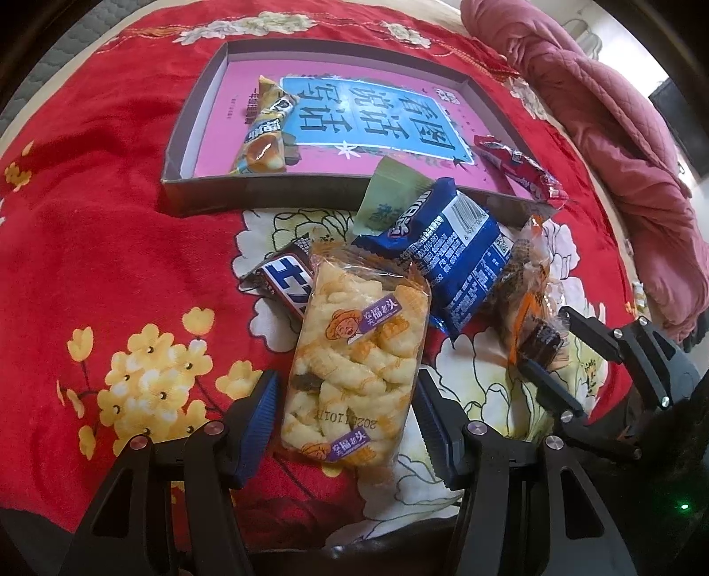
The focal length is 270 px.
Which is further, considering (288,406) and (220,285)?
(220,285)

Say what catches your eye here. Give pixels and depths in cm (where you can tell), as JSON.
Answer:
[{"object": "shallow box", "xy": [177, 146], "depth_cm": 11.6}, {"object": "red packet", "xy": [519, 171], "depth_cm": 18.2}, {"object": "long yellow snack bar", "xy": [266, 129], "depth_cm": 12.8}, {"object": "pink quilted blanket", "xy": [621, 146]}, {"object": "dark chocolate bar", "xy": [284, 279], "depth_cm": 12.4}, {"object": "blue packet", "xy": [448, 253], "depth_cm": 11.6}]

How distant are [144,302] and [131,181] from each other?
95 mm

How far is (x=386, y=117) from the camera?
7.69 inches

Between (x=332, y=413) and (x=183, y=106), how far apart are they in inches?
7.76

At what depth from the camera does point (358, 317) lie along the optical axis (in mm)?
98

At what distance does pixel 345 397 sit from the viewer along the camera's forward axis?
95 mm

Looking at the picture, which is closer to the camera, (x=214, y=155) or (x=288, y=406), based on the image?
(x=288, y=406)

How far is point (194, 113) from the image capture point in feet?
0.436

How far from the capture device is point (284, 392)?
11.7 cm

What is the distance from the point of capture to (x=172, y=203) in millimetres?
113

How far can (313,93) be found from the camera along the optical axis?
0.187 meters

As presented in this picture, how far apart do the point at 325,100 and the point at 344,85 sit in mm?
42

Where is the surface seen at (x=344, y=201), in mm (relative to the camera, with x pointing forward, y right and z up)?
(145, -2, 57)

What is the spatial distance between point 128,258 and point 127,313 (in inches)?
1.12

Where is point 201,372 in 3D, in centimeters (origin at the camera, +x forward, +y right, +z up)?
(10.9, -6.7, -3.1)

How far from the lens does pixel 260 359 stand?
11.9 cm

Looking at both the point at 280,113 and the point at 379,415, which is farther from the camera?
the point at 280,113
